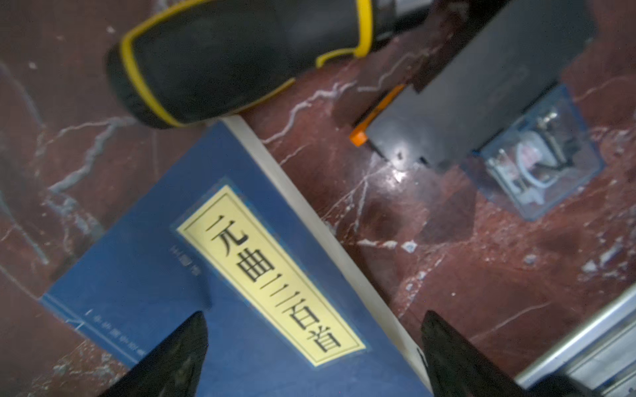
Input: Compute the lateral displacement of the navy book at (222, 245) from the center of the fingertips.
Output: left 38 millimetres
